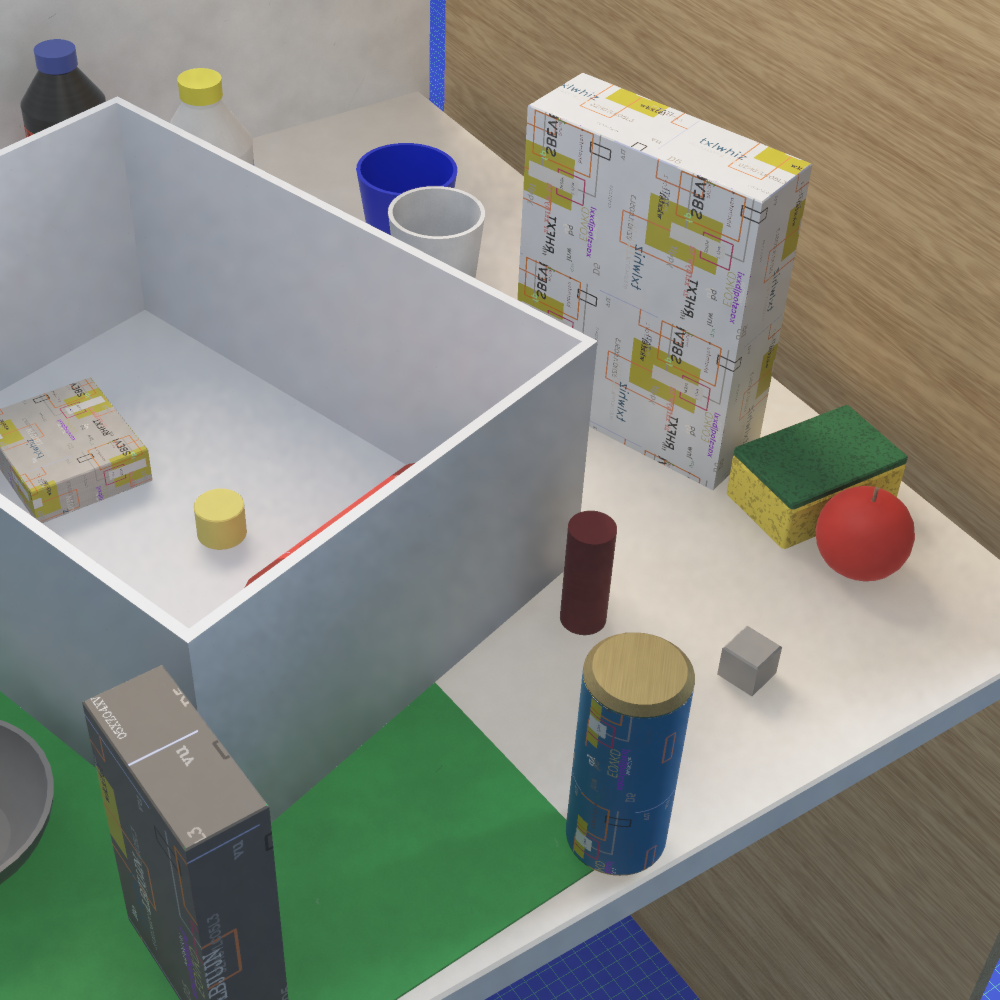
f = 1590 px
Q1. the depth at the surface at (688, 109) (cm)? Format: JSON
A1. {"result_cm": 118.0}

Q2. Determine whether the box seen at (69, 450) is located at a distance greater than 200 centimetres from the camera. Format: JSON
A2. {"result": false}

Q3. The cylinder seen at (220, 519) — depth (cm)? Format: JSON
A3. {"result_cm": 96.8}

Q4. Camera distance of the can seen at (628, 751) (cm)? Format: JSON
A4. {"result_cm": 75.0}

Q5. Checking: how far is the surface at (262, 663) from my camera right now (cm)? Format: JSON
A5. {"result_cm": 75.8}

